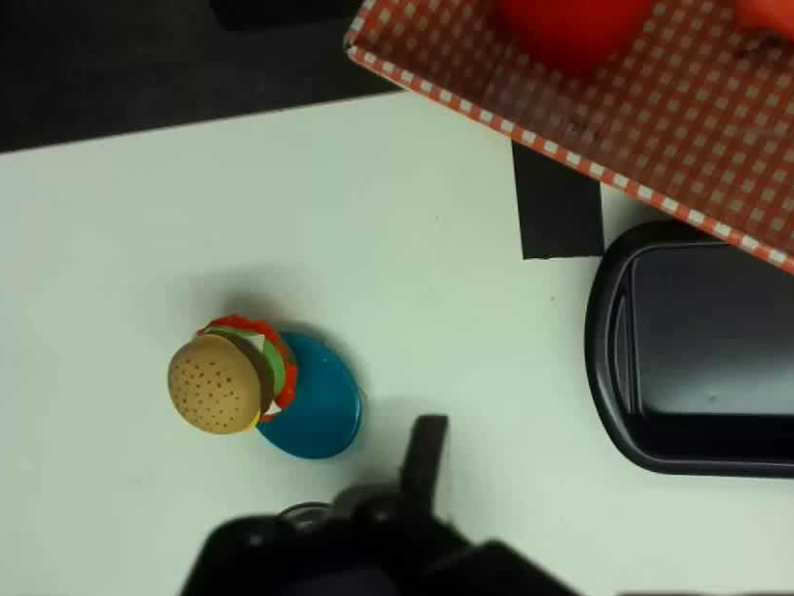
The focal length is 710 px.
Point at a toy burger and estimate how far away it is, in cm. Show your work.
Location: (233, 367)
Opposite edges: (181, 415), (282, 339)
Apparent size = √((282 − 181)² + (415 − 339)²) = 126 px
Actual size ≈ 8.0 cm
Distance from the camera = focal length × actual size ÷ apparent size = 710 × 8.0 ÷ 126 = 45.1 cm
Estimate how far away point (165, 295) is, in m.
0.51
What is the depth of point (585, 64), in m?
0.36
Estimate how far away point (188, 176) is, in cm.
47.3
